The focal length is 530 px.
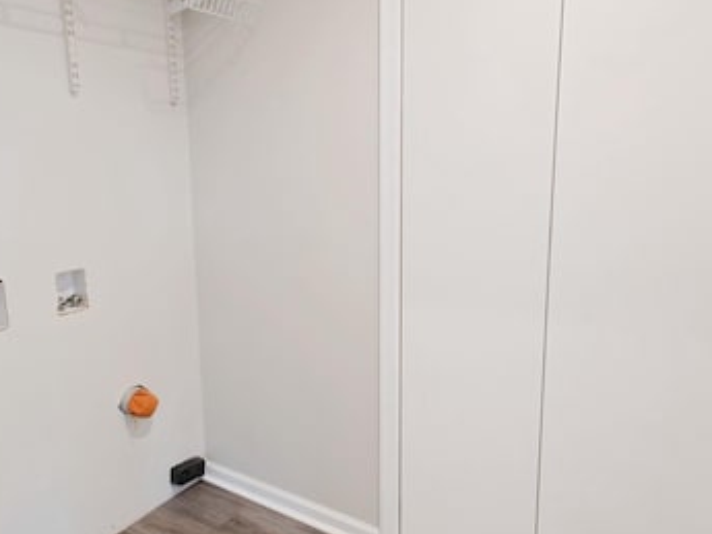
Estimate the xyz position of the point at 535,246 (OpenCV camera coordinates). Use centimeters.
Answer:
(49, -6, 150)

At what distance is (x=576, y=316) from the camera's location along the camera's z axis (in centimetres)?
148

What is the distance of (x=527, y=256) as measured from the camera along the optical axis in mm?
1521

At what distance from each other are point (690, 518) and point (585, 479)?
0.25m

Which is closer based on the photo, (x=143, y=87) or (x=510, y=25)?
(x=510, y=25)

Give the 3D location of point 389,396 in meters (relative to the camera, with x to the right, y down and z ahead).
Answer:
(0.11, 0.43, 1.82)

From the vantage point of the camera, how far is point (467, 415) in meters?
1.71

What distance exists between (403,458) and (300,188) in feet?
3.28

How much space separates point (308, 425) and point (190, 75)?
1428 mm

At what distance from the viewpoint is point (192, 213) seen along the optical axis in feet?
7.05

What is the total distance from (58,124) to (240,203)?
663 mm

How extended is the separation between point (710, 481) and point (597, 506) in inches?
11.5

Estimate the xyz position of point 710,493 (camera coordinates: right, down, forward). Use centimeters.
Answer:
(88, 56, 139)

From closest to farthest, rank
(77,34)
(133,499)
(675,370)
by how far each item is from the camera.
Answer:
(675,370)
(77,34)
(133,499)

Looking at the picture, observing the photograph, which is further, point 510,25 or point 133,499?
point 133,499

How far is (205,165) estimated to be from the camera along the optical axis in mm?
2075

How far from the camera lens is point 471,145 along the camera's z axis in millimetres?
1552

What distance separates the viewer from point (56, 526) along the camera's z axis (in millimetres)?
1756

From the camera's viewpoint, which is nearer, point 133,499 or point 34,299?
point 34,299

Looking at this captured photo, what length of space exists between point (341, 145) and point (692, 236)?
1.02m

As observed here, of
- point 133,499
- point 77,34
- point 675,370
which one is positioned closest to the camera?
point 675,370

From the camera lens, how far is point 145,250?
6.46 ft

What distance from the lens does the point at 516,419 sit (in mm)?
1622
